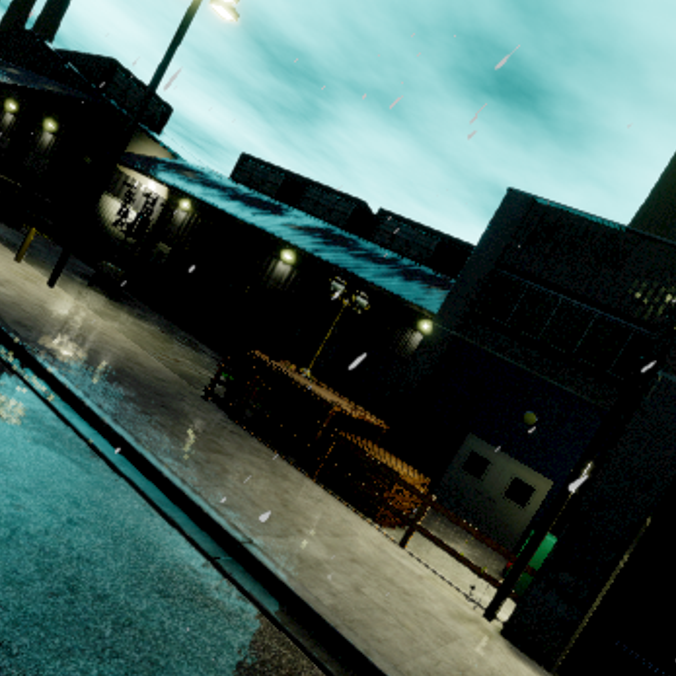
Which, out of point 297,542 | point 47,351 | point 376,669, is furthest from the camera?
point 47,351

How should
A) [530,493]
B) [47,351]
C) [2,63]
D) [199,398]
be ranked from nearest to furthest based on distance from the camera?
[47,351] < [199,398] < [530,493] < [2,63]

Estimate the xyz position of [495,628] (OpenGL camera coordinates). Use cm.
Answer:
(267, -494, -1017)

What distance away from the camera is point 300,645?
6564mm

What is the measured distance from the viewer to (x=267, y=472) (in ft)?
39.1

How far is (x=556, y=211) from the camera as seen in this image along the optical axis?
66.8ft

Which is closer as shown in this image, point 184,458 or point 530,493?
point 184,458

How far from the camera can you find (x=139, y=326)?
22111 mm

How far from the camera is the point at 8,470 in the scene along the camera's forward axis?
275 inches

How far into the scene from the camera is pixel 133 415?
35.1 ft

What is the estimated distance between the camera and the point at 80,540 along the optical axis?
20.8ft

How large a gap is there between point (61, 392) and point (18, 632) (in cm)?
619

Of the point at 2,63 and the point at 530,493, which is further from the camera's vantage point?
the point at 2,63

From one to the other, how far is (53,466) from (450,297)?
1546 centimetres

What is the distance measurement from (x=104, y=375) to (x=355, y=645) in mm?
7896

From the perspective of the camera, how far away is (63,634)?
4795 mm

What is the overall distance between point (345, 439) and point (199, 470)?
497cm

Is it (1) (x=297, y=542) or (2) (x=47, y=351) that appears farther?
(2) (x=47, y=351)

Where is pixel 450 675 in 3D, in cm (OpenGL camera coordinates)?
(140, -419, -737)

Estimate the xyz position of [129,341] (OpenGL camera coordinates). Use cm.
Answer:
(-580, -17, -1730)

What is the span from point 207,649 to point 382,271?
22.1 meters

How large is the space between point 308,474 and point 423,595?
424 centimetres

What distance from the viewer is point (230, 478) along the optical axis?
33.7 feet
